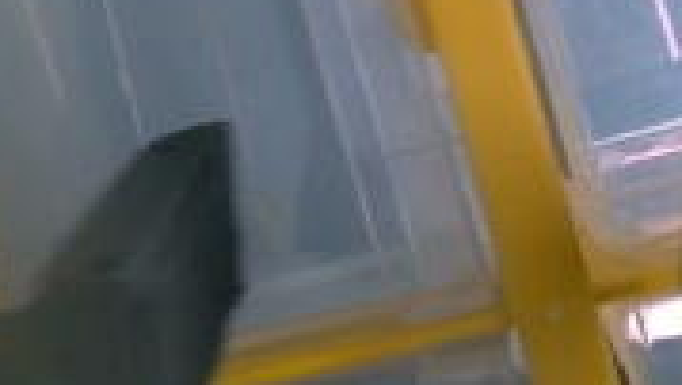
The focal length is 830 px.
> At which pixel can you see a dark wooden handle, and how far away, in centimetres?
I can't see the dark wooden handle here.
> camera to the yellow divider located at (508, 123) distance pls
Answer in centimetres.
Estimated at 11.1 centimetres.
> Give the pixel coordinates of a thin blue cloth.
I can't spot any thin blue cloth.
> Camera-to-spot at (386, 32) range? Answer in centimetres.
Looks like 11.6 centimetres.
